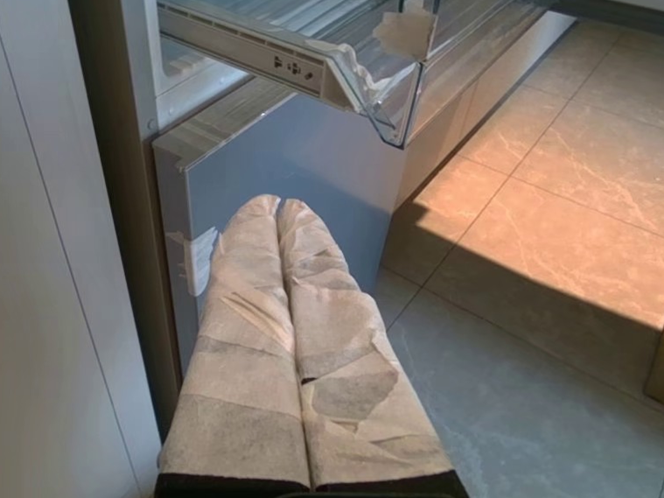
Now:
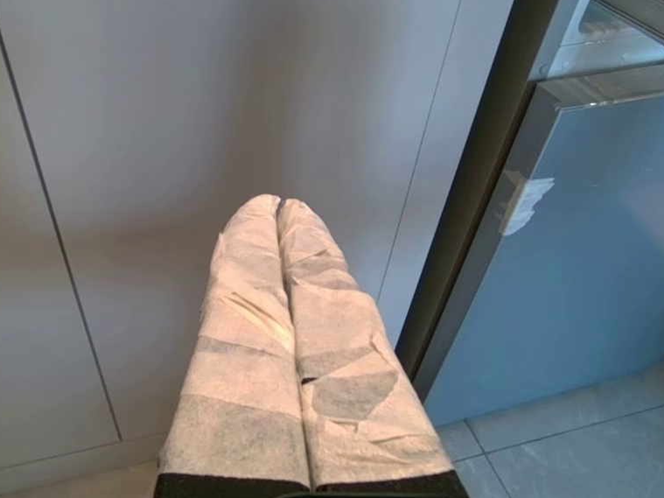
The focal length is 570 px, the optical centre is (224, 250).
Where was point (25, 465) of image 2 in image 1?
out of view
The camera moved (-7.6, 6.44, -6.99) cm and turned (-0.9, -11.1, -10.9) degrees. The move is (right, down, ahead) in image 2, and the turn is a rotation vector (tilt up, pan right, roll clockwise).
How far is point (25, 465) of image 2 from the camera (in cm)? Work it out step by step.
Same point in image 1: out of view, so can't triangulate
Depth ≈ 95.7 cm
